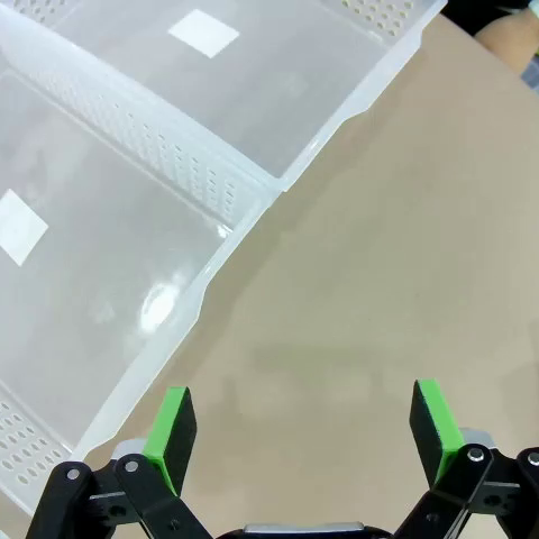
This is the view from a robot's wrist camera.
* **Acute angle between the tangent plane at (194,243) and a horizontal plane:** 1°
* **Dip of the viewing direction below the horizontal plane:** 80°
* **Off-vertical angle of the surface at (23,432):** 6°
